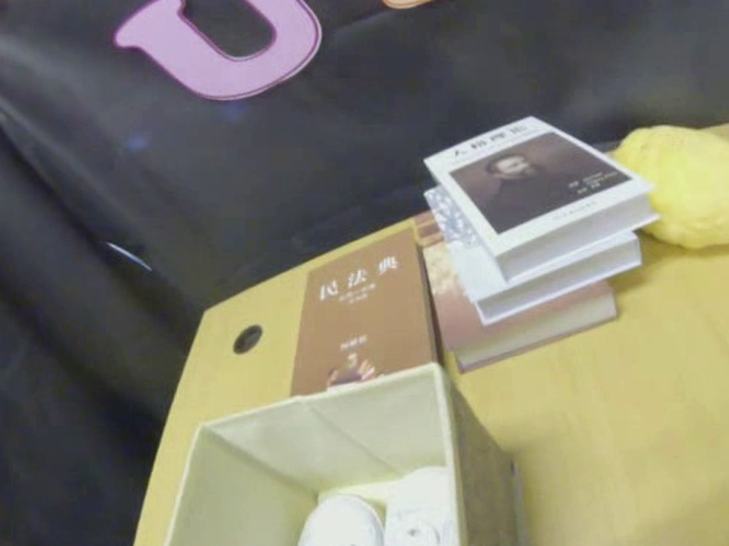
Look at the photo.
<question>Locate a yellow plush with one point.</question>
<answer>(702, 187)</answer>
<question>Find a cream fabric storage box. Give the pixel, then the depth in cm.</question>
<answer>(245, 484), 33 centimeters</answer>
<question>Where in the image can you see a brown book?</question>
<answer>(361, 310)</answer>
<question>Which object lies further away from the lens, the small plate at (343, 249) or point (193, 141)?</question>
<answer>not in the image</answer>
